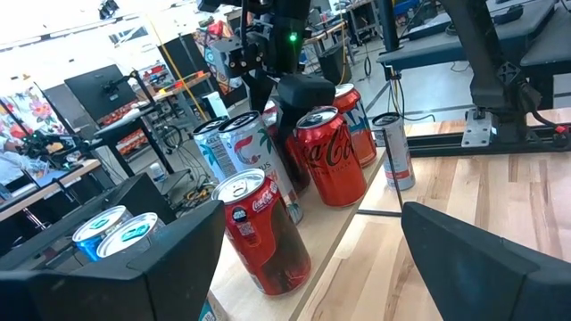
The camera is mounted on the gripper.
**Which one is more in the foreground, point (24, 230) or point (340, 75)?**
point (24, 230)

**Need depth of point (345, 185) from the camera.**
The camera is 14.9 inches from point (345, 185).

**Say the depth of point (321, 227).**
14.5 inches from the camera.

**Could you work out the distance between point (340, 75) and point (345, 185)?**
~166.5 inches

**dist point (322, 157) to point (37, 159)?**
Best guess: 118.8 inches.

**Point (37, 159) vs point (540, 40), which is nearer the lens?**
It's point (540, 40).

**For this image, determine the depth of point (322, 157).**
The depth is 14.2 inches.

